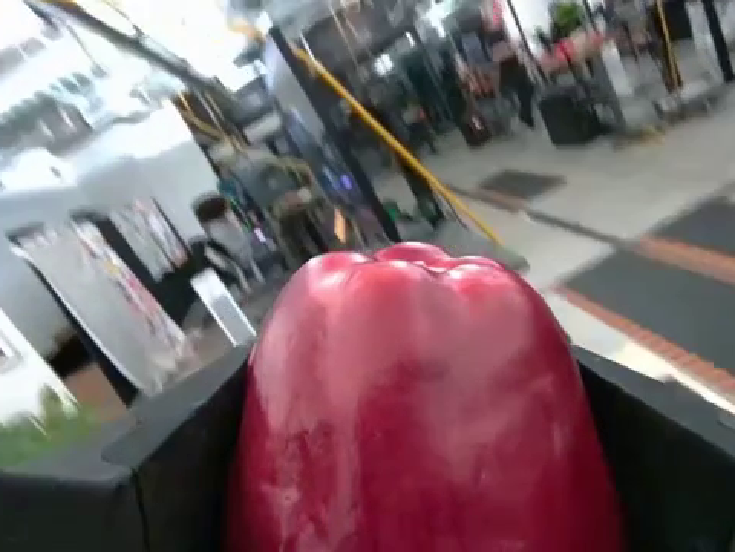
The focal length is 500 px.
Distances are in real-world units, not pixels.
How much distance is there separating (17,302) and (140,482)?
5188 mm

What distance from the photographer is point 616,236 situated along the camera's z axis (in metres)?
3.022

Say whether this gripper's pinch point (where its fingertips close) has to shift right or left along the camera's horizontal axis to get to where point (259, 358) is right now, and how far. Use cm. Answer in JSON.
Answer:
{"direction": "left", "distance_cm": 2.9}

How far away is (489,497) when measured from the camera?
7.0cm

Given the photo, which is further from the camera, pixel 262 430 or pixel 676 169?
pixel 676 169

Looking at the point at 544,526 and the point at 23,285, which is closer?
the point at 544,526

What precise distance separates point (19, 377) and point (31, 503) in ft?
17.179

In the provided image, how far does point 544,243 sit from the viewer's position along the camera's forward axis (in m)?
3.431

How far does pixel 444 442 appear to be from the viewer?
0.071m

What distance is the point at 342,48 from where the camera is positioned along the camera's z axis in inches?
200.30

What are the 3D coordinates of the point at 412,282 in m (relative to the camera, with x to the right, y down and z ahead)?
(0.007, 0.001, 0.079)

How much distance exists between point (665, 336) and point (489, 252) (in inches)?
58.86

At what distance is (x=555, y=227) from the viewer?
11.798 ft

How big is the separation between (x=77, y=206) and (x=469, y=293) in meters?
5.109

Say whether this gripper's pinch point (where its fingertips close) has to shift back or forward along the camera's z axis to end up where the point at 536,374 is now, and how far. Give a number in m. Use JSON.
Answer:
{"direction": "back", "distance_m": 0.031}

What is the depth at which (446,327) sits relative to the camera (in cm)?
7.7

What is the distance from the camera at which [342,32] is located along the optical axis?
16.599ft

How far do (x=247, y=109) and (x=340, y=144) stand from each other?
4148mm

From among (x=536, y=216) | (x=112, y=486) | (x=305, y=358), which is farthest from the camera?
(x=536, y=216)

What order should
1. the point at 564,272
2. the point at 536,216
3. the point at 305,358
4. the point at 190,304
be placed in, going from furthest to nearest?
the point at 190,304, the point at 536,216, the point at 564,272, the point at 305,358

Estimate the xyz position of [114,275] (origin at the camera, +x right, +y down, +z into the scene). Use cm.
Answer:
(-227.0, -0.6, 440.6)

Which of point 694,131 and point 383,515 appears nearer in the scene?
point 383,515

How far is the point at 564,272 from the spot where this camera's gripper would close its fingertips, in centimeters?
307.1

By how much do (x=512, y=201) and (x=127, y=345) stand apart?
12.146 ft

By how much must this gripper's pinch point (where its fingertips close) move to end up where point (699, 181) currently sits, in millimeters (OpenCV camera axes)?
(2100, -619, 3029)

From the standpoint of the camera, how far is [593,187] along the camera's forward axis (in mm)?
3910

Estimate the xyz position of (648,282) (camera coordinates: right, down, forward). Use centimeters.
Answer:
(139.5, 3.5, 245.1)
